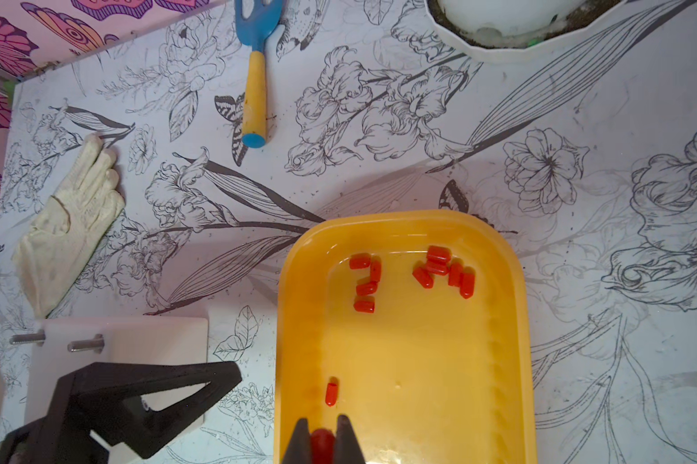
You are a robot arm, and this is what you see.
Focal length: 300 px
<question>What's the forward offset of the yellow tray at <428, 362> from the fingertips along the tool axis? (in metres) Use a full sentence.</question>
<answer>Measured along the approach axis, the fingertips are short of the yellow tray at <428, 362> by 0.128 metres.</answer>
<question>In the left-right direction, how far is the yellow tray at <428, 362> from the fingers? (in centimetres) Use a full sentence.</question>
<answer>With respect to the gripper tips, the lateral displacement of the yellow tray at <428, 362> is 8.8 centimetres to the right.</answer>
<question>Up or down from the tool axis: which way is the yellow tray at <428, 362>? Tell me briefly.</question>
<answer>Go down.</answer>
